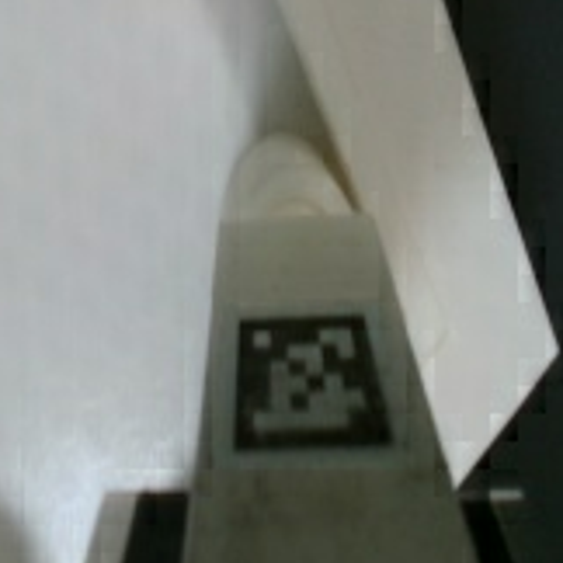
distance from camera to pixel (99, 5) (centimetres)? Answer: Its depth is about 13.1 cm.
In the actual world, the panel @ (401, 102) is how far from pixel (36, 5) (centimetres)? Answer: Close to 8.7 cm.
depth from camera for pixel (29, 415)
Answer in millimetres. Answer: Looks like 146 mm.
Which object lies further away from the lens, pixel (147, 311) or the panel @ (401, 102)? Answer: Pixel (147, 311) is further away.
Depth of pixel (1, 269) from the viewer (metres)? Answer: I'd estimate 0.140 m.
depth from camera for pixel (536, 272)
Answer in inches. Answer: Depth: 6.2 in.
